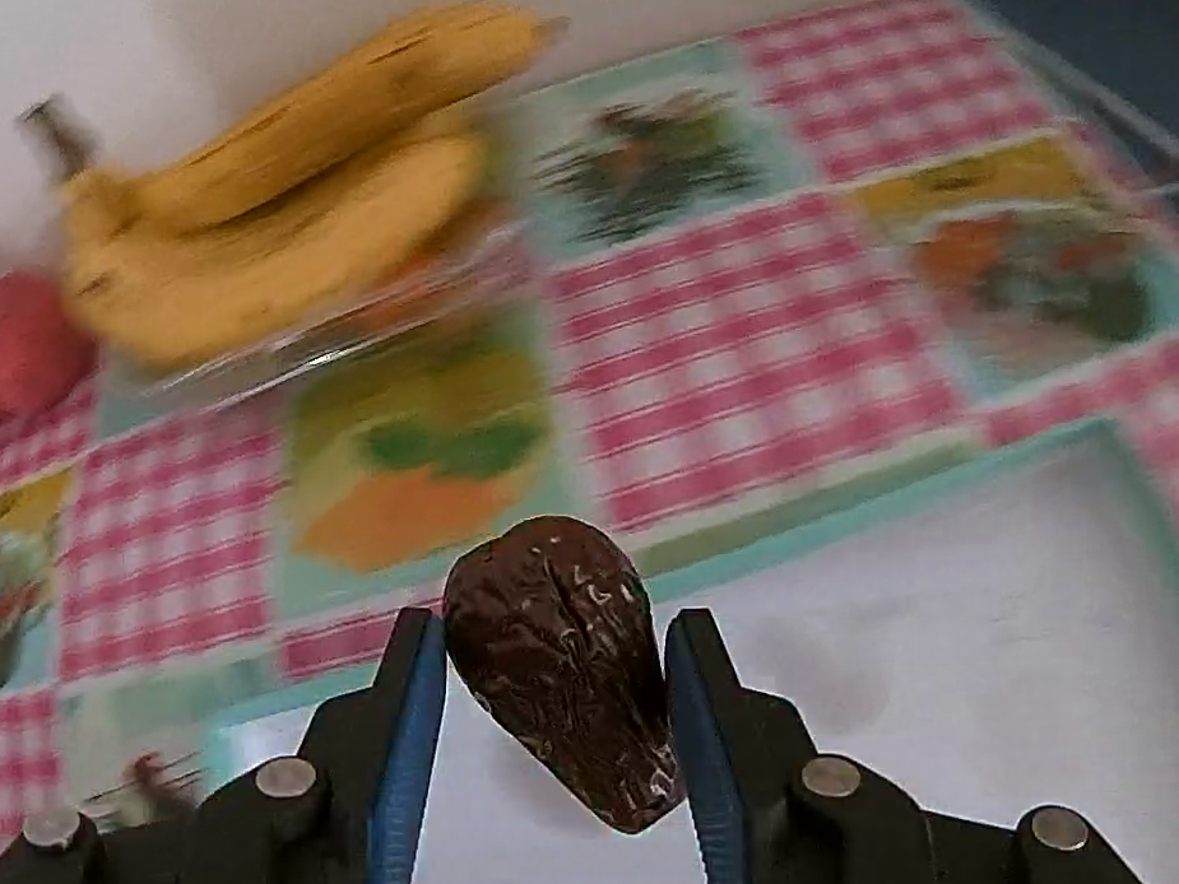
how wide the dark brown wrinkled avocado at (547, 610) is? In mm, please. 28 mm
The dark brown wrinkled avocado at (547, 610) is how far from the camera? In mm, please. 113 mm
